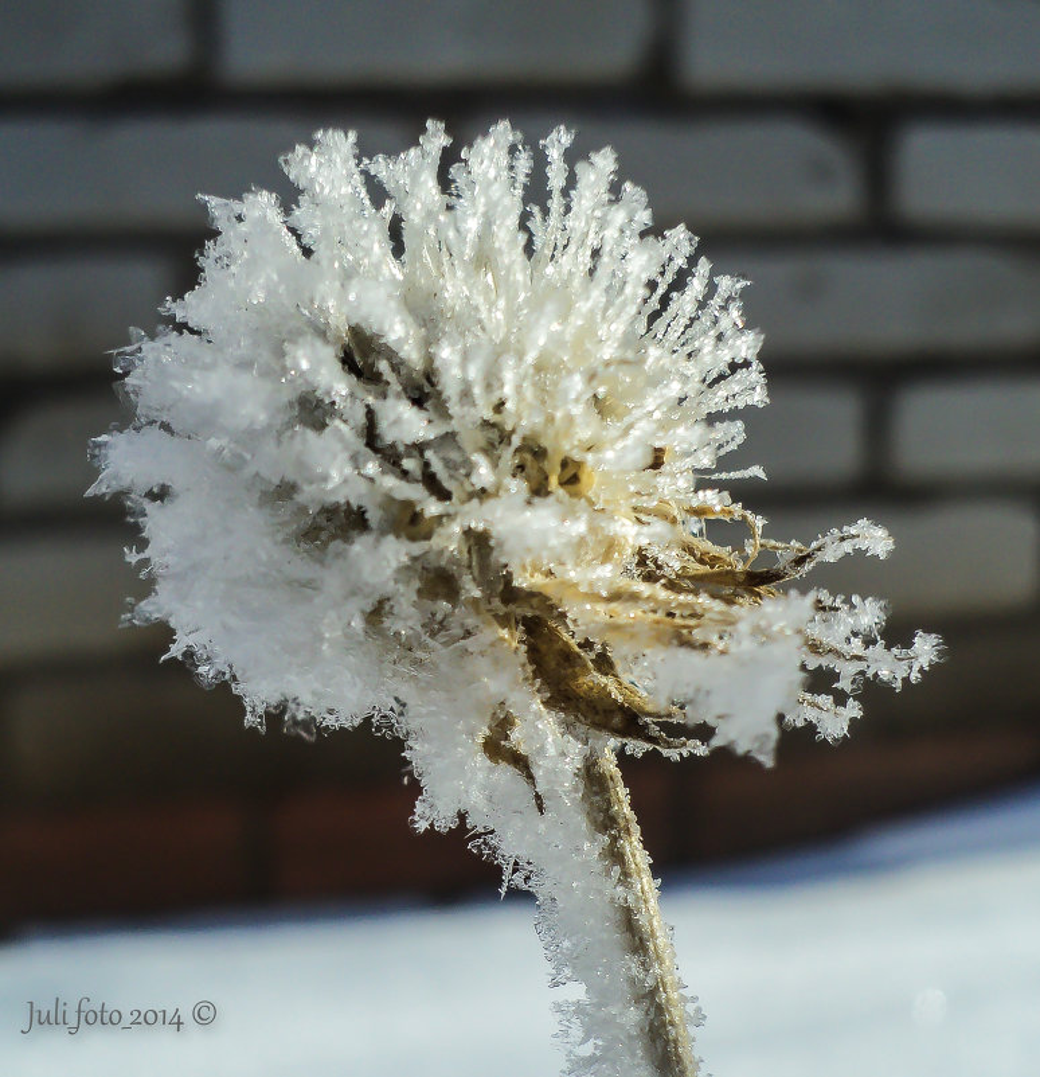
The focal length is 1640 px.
Question: Roughly how long would you say the gray brick at (715, 166) is? Say it as you would aloud.
Answer: Twenty-three centimetres

Question: What's the distance to the gray brick at (715, 166) from the camera position? Say it as you would aloud.
Answer: Ninety-six centimetres

